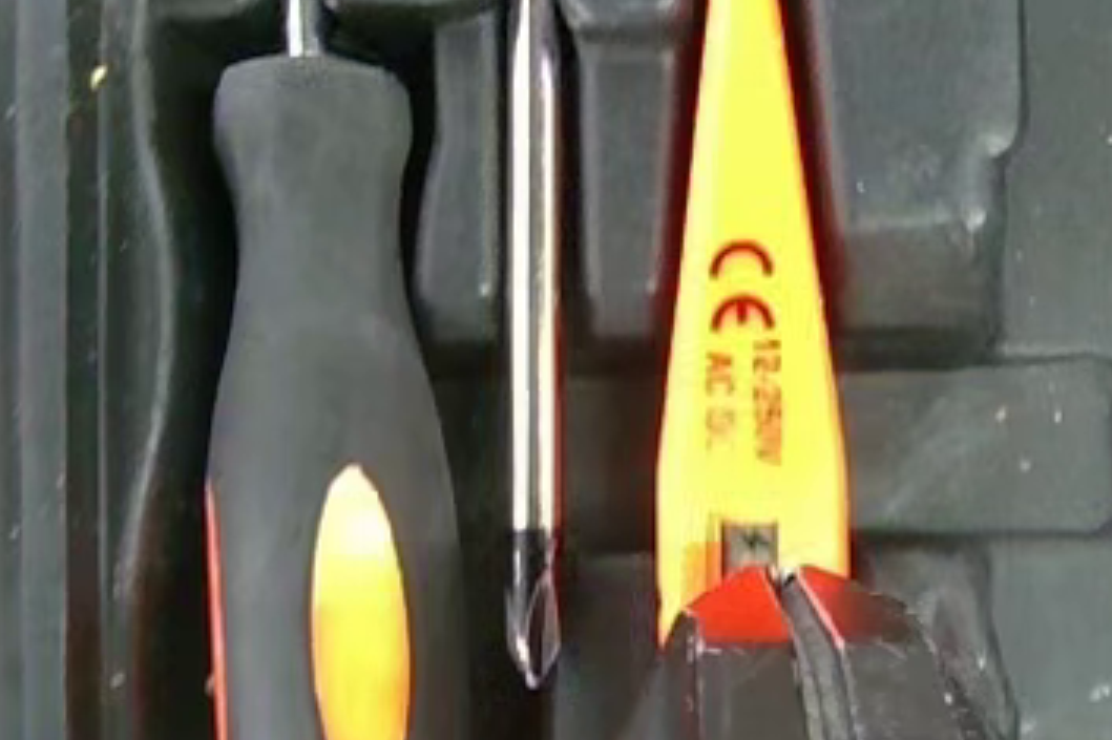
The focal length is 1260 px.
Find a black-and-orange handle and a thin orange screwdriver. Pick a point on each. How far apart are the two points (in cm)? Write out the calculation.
Black-and-orange handle: pixel (326, 502), depth: about 10.9 cm
Thin orange screwdriver: pixel (754, 464), depth: about 11.2 cm
Gap in the image plane: about 3.7 cm
Depth gap = 11.2 - 10.9 = 0.3 cm
Straight-line distance = sqrt(gap in the image plane^2 + depth gap^2) = sqrt(3.7^2 + 0.3^2) = 3.7 cm
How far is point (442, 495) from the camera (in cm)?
11.6
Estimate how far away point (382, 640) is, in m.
0.11
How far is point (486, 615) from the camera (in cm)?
12.0
